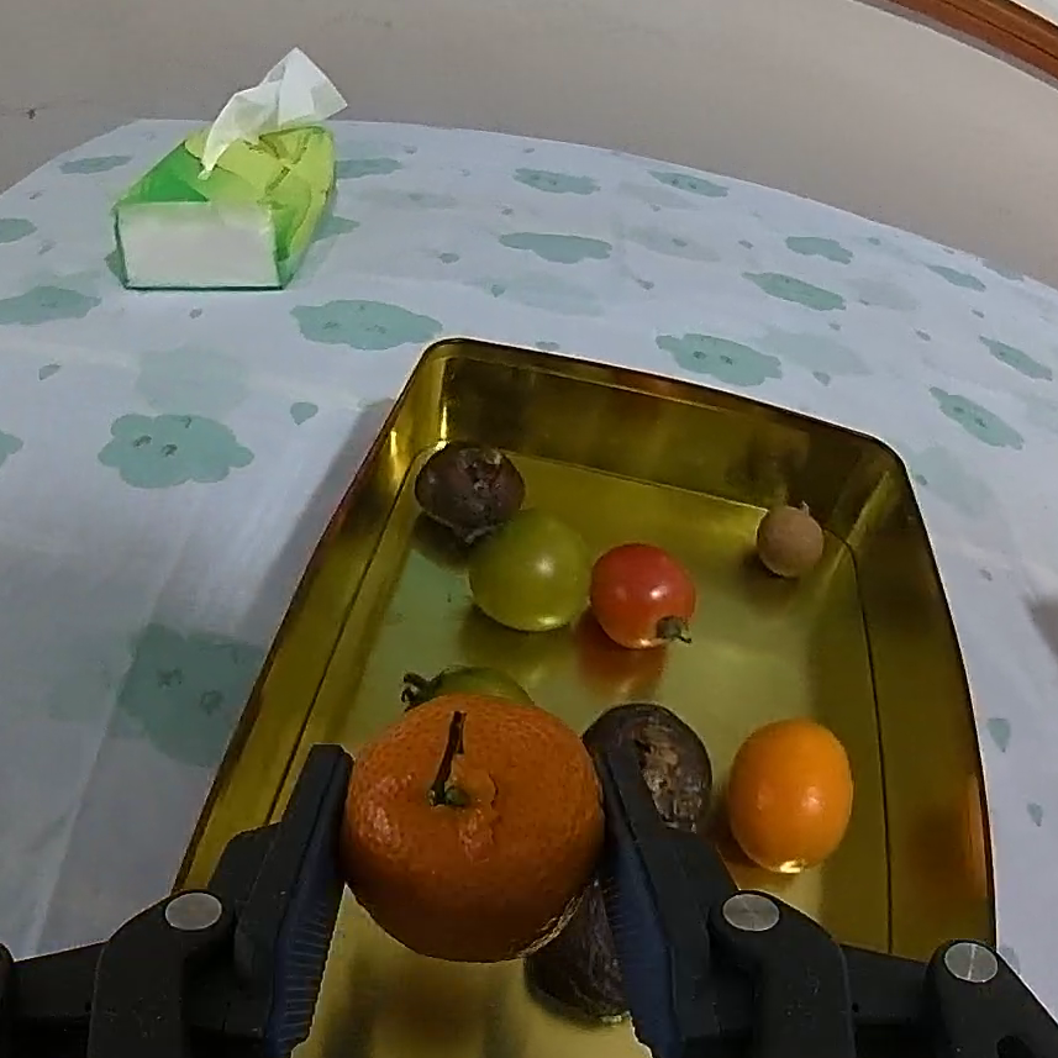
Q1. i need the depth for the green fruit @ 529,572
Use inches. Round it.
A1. 9 in

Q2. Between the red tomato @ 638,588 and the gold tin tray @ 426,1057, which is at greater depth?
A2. the red tomato

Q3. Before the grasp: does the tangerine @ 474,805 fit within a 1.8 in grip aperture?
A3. yes

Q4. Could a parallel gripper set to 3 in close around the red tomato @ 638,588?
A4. yes

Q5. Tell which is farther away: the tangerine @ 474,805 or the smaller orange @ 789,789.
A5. the smaller orange

